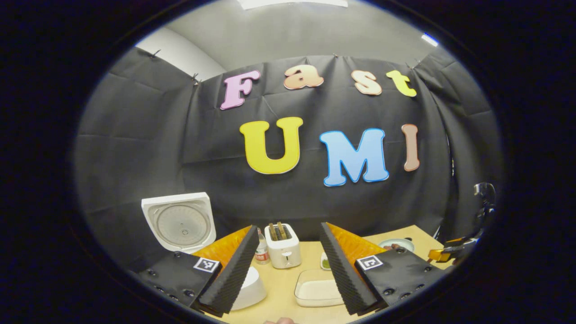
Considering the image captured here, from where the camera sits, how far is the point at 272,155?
0.79 meters

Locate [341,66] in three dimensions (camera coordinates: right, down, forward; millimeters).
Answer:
(363, -753, 698)

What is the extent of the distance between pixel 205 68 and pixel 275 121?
1656 millimetres

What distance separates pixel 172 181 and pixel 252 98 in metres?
0.82

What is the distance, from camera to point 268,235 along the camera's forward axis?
588mm

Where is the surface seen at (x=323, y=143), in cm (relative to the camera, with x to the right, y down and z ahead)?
(18.8, -13.2, 73.6)

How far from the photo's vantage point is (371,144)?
0.69 meters

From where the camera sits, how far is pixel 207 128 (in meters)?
0.85

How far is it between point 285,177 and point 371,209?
54.3 cm

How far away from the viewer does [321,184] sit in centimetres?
74.2

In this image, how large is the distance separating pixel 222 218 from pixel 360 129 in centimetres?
105.9

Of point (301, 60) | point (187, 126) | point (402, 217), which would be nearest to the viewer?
point (402, 217)

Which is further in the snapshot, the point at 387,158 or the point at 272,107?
the point at 272,107

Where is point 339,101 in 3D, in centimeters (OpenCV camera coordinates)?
(29.7, -41.4, 71.4)

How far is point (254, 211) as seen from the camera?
807 mm

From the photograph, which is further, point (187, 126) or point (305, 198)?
point (187, 126)

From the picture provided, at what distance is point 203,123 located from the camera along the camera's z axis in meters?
0.86

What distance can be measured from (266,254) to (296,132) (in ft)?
2.36

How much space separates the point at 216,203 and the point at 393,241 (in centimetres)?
110.2

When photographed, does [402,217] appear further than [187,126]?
No

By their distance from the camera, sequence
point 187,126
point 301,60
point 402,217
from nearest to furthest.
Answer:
point 402,217, point 301,60, point 187,126

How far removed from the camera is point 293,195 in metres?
0.77

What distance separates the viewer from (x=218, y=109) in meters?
0.84
